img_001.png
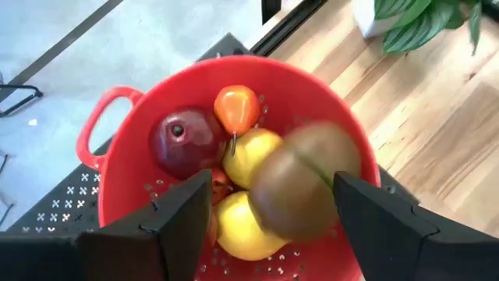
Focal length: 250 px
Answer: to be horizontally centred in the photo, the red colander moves right.
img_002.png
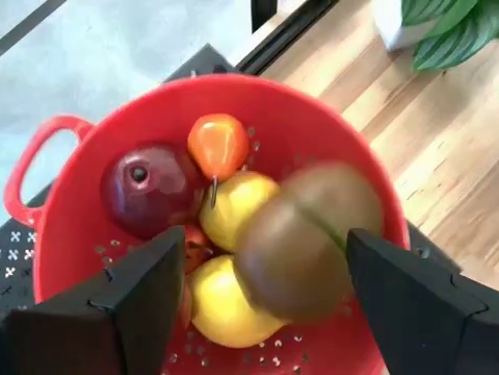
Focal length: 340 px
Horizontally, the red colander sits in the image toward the left.
